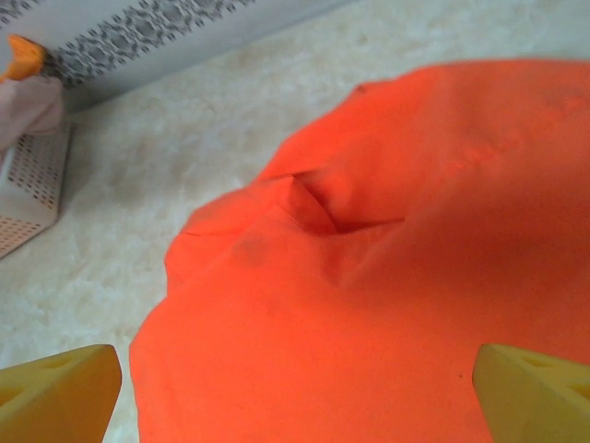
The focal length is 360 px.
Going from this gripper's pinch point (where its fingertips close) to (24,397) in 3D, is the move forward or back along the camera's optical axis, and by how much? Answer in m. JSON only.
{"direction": "back", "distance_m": 0.028}

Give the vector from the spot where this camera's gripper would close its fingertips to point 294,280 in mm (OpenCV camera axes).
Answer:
(-1, 0, 141)

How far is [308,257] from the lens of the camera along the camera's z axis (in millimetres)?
231

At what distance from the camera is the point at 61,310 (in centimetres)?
46.7

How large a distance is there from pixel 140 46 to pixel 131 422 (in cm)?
56.3

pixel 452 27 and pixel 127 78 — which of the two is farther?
pixel 127 78

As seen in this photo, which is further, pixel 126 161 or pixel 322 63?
pixel 126 161

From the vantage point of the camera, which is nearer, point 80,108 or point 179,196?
point 179,196

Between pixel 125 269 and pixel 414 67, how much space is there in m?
0.40

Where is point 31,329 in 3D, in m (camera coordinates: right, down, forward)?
(-0.352, 0.139, 0.479)

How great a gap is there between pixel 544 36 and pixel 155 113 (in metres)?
0.52

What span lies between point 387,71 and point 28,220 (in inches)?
21.36

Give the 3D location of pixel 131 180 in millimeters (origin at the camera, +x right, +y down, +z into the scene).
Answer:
(-238, -65, 525)

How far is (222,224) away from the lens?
0.961 feet

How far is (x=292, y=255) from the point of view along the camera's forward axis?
0.24 metres

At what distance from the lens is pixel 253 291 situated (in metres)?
0.25

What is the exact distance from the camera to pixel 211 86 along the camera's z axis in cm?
53.5

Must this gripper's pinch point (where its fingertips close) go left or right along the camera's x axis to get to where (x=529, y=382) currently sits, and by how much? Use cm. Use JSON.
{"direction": "right", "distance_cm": 4.8}

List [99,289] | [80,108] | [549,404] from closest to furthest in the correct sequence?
[549,404], [99,289], [80,108]

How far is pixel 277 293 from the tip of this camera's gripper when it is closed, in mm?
150

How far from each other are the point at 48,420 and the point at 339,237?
18.2 centimetres

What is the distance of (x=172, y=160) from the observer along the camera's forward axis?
49.8cm

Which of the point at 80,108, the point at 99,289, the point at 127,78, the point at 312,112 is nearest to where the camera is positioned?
the point at 312,112

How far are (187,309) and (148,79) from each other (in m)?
0.54

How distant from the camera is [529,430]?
7.4 cm

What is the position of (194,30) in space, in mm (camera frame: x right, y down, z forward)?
(-160, -307, 567)

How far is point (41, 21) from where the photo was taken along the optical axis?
58.0 cm
